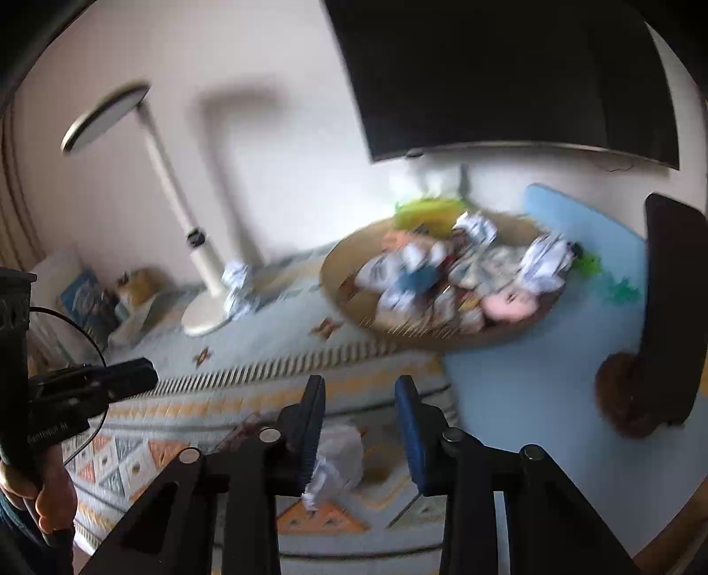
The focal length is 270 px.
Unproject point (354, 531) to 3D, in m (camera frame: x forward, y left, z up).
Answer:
(0.147, 0.002, -0.154)

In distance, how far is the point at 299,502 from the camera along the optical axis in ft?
0.567

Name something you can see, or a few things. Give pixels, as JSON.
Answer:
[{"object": "crumpled white paper ball", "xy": [336, 460]}]

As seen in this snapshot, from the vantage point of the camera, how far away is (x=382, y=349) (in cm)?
28.4

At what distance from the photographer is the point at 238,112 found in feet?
1.159

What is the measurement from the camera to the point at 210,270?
44.4 cm

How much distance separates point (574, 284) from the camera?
0.899 feet

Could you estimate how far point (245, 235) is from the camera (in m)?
0.503

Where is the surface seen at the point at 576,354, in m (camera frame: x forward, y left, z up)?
(0.202, -0.215, -0.040)

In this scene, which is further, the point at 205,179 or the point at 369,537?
the point at 205,179

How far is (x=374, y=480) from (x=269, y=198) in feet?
1.569

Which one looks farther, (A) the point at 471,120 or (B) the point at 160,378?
(B) the point at 160,378

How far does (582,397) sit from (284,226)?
0.532 meters

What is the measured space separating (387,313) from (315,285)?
0.679 ft

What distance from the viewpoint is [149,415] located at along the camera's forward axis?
0.281 meters

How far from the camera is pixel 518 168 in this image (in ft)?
1.383

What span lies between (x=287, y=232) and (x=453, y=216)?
31.1 cm
